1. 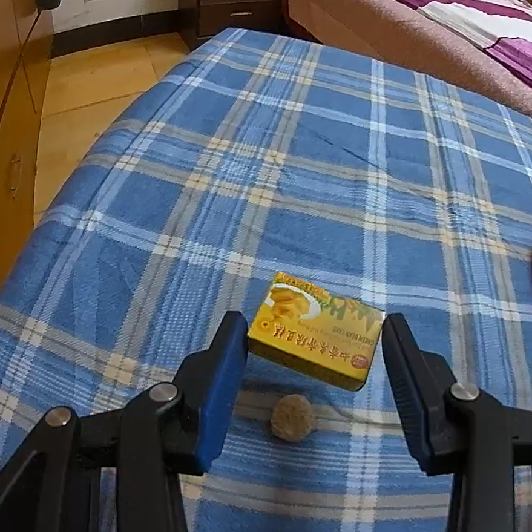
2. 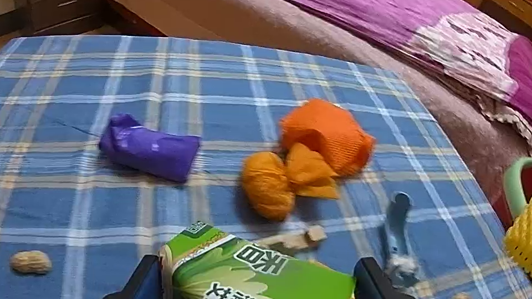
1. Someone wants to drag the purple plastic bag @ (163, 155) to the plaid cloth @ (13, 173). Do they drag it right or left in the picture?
left
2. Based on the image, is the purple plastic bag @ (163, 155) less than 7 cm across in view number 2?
Yes
